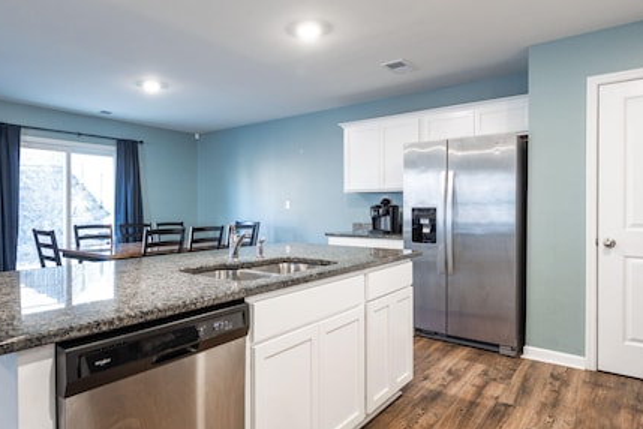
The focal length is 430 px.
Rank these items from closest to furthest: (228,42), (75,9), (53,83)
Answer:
(75,9) < (228,42) < (53,83)

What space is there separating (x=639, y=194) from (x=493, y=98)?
5.49 feet

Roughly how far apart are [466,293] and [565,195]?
1.06 metres

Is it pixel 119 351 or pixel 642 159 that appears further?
pixel 642 159

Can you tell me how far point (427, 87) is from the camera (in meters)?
4.74

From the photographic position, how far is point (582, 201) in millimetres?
3369

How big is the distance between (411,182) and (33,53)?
340 centimetres

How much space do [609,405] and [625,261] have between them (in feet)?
3.26

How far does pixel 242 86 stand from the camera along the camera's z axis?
435 centimetres

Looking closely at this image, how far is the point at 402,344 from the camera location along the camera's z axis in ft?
8.96

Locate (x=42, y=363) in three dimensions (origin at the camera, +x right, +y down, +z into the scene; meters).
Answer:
(-0.68, 0.36, 0.99)

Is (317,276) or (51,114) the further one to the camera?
(51,114)

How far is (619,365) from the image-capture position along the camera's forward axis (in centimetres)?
330

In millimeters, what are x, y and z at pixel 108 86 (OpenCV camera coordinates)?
(-2166, -1305, 4111)

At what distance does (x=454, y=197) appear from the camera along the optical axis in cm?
387

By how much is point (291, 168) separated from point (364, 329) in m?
3.92

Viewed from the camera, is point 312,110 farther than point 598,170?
Yes

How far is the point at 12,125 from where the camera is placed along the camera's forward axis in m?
4.58

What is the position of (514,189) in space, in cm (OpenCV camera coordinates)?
(148, -20, 358)

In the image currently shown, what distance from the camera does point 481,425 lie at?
8.18 feet

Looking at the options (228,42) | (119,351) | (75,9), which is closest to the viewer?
(119,351)

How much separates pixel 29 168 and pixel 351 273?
15.3 feet

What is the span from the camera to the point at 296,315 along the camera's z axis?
181cm
